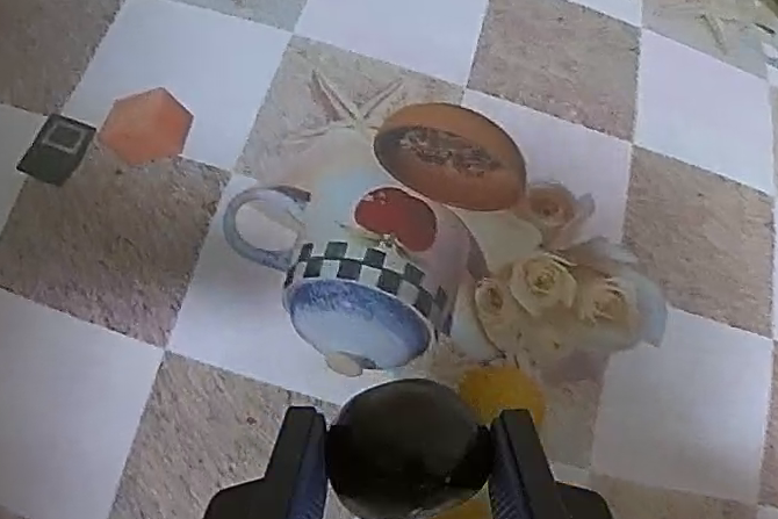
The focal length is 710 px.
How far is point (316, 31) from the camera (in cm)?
25.5
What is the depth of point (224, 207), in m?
0.221
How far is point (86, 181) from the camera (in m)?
0.216
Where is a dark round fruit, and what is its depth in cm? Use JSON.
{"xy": [409, 451], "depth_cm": 10.6}
